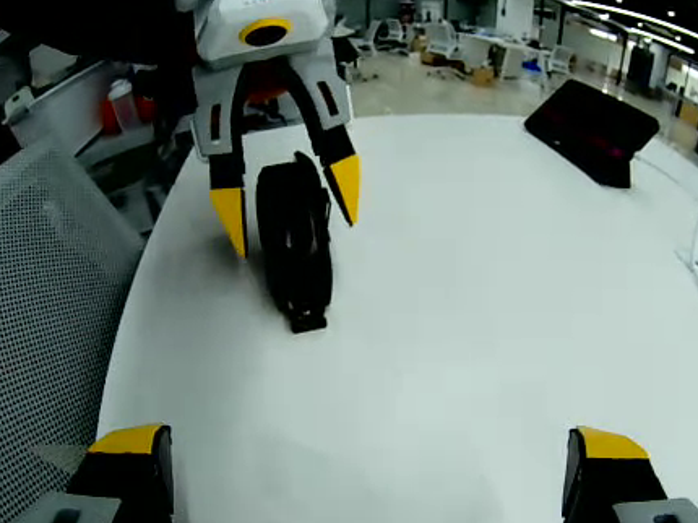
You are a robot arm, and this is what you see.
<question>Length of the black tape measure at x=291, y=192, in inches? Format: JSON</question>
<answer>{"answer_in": 5}</answer>
